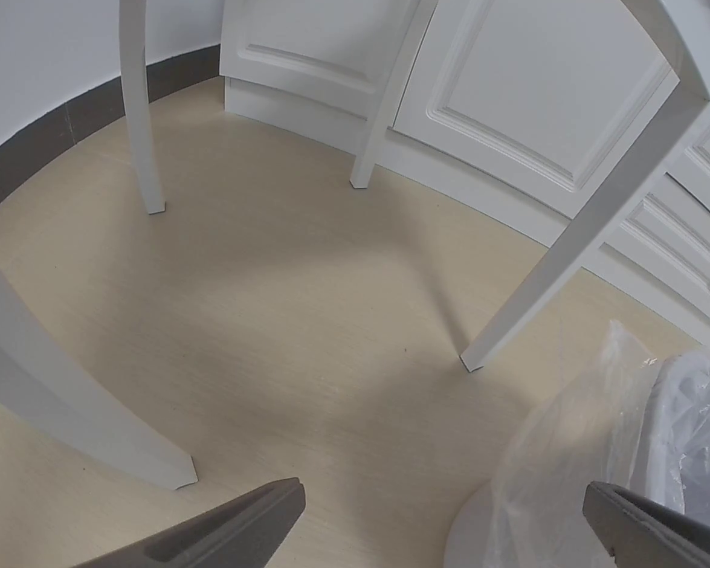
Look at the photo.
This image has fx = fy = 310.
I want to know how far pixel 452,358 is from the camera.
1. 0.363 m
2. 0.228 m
1
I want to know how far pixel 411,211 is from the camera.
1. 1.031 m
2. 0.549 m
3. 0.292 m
2
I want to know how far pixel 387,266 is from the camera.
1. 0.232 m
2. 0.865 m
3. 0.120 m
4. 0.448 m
4
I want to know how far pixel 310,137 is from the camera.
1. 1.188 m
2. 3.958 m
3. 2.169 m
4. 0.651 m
4
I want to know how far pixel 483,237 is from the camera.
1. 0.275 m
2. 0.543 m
2
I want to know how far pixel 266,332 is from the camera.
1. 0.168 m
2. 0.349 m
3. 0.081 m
2
